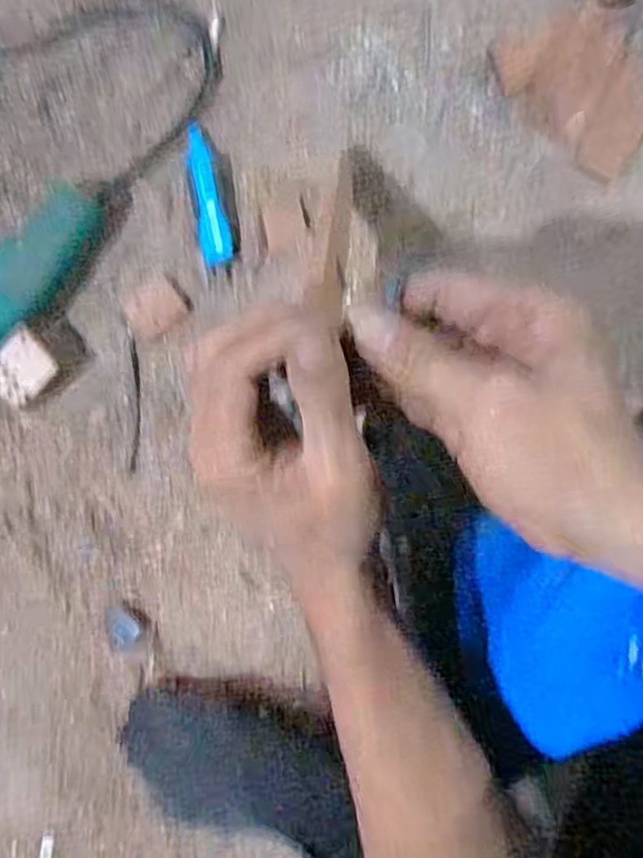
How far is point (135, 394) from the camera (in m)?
0.49
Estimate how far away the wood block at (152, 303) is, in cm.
48.7
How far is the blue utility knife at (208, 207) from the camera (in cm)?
47.2
